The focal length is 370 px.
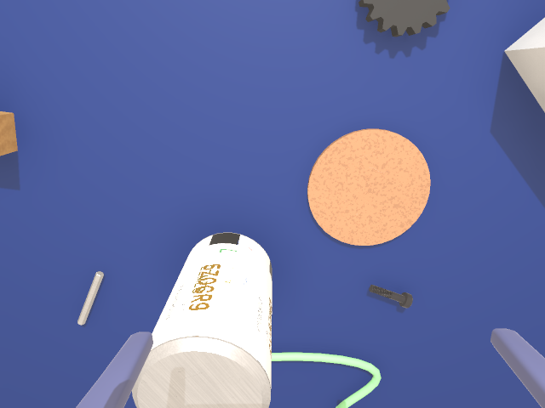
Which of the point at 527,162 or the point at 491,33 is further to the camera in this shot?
the point at 527,162

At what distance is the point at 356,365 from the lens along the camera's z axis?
1.012 ft

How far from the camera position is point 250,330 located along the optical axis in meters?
0.182

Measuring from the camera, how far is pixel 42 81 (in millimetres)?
239

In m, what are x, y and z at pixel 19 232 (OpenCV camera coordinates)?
(-0.190, 0.021, 0.276)

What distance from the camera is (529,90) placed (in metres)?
0.240

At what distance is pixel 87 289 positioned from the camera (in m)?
0.292

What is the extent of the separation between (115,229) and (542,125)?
1.012ft

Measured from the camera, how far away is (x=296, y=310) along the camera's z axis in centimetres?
29.8

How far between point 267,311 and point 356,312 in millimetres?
112

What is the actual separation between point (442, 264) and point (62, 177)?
0.289 metres

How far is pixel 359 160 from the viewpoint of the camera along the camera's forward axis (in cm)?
25.2

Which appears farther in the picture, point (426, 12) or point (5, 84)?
point (5, 84)

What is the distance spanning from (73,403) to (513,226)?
1.308ft

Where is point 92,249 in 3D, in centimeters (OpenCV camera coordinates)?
(-13.7, 3.5, 28.0)

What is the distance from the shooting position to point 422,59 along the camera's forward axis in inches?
9.21
